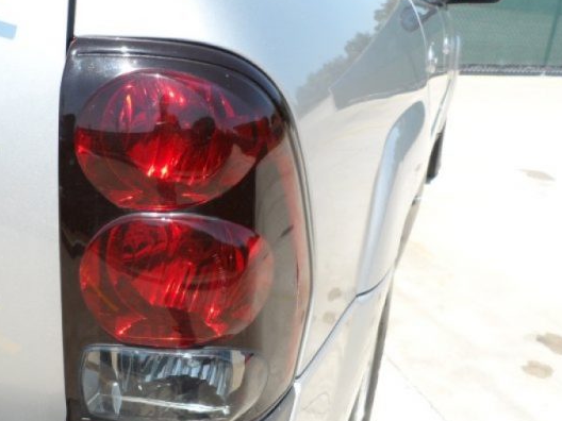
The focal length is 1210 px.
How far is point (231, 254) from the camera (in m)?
1.26
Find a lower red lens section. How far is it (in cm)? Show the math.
Position in the image: (176, 279)
Opposite edges: (82, 281), (271, 276)
Span in pixels = √((271 - 82)² + (281 - 276)²) = 189 px
True span ≈ 19.8 cm
Depth = focal length × true span / span in pixels = 1210 × 19.8 / 189 = 126.8 cm
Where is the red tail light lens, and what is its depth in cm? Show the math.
Position in the image: (172, 138)
Opposite edges: (75, 149), (283, 125)
Span in pixels = √((283 - 75)² + (149 - 125)²) = 209 px
True span ≈ 21.2 cm
Depth = focal length × true span / span in pixels = 1210 × 21.2 / 209 = 122.7 cm
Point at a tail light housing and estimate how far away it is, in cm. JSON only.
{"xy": [178, 237], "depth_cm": 125.1}
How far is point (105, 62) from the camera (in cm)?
121.4
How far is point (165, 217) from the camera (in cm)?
124.5
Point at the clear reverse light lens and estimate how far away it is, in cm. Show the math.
Position in the image: (171, 386)
Opposite edges: (82, 382), (263, 388)
Span in pixels = √((263 - 82)² + (388 - 382)²) = 181 px
True span ≈ 19.5 cm
Depth = focal length × true span / span in pixels = 1210 × 19.5 / 181 = 130.4 cm
